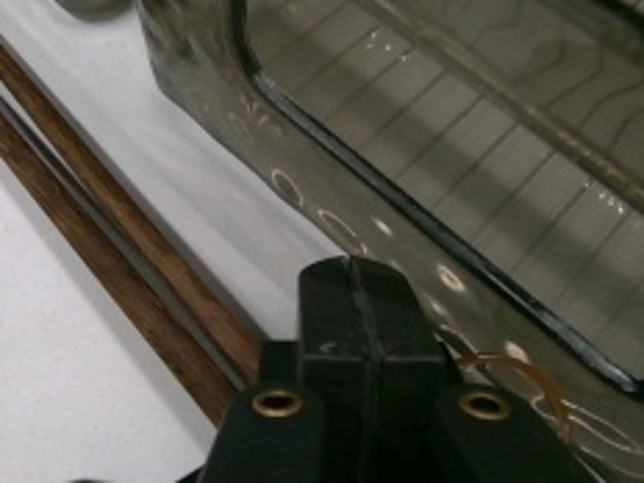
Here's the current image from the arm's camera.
Operator: I need the actual distance from the spot at 6,253 to the chopsticks seen at 43,190, not the on-screen one.
Robot: 1.6 cm
Operator: Depth to the chopsticks seen at 43,190, please.
A: 12.6 cm B: 8.2 cm C: 29.2 cm D: 19.1 cm
Robot: A
Operator: The spot at 18,437 and the spot at 198,281: distance?
A: 4.3 cm B: 2.5 cm
Robot: A
